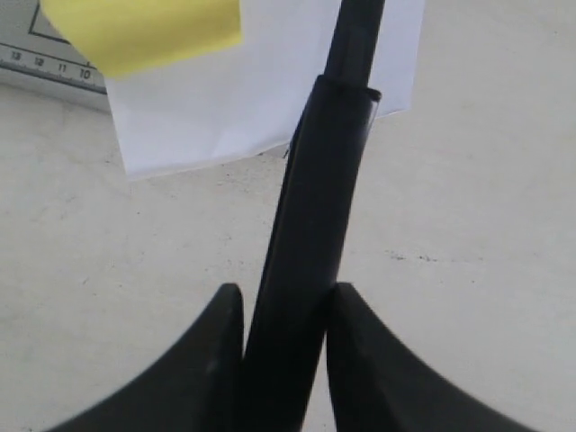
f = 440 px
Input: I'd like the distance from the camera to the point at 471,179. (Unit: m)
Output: 0.239
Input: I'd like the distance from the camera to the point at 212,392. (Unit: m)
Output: 0.074
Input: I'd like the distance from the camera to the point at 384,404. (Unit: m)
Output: 0.066
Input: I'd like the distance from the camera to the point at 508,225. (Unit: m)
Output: 0.238
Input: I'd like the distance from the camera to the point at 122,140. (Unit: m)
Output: 0.190
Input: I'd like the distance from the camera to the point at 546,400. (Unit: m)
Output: 0.232
